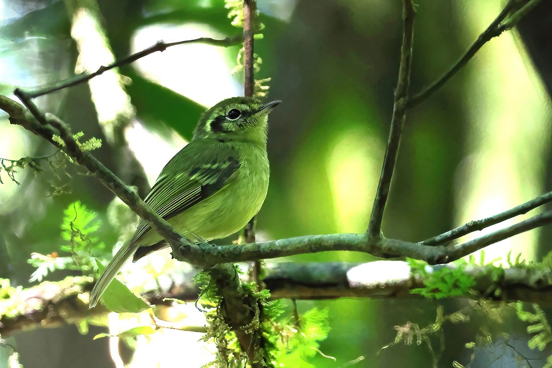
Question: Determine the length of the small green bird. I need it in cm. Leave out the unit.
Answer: 11.5

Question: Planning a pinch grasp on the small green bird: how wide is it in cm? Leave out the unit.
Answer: 4.1

